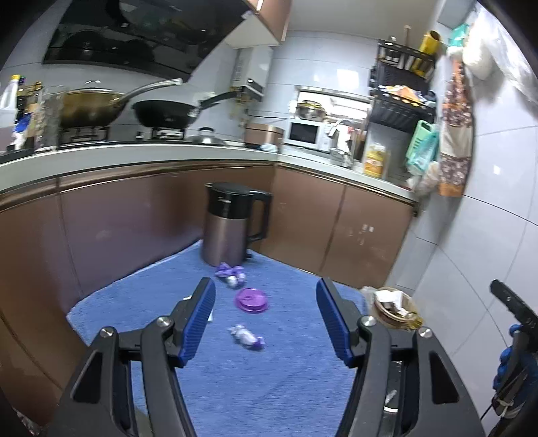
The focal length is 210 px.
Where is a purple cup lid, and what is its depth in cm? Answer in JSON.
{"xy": [249, 299], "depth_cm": 48.5}
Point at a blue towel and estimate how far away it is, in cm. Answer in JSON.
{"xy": [292, 387], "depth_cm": 28.6}
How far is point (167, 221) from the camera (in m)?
0.580
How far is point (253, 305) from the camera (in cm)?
46.9
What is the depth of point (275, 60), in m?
1.518
